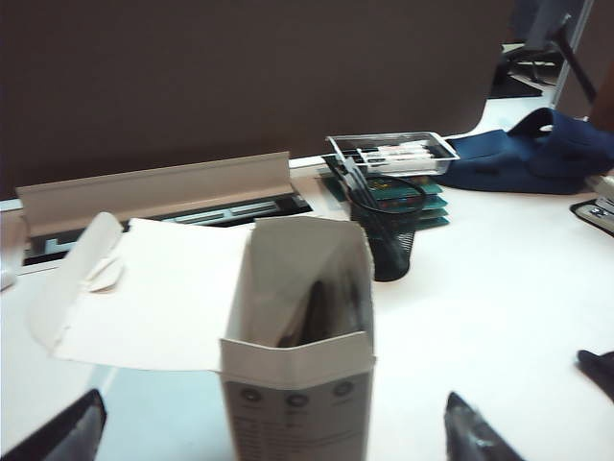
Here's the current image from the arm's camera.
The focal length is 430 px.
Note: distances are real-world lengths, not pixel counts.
what is distance between pixel (287, 42) and pixel (494, 182) Answer: roughly 390 mm
How far does the camera sit from pixel (3, 240)? Answer: roughly 556 mm
Say the depth of pixel (137, 164). Answer: roughly 633 mm
Work out how far pixel (494, 182) is from the camera's viewpoint. Answer: roughly 707 mm
Check which of pixel (386, 263) and pixel (287, 42) is farther from the camera. Answer: pixel (287, 42)
Depth reading at pixel (298, 41)? Answer: roughly 626 mm
Say the depth of pixel (436, 186). Answer: roughly 637 mm
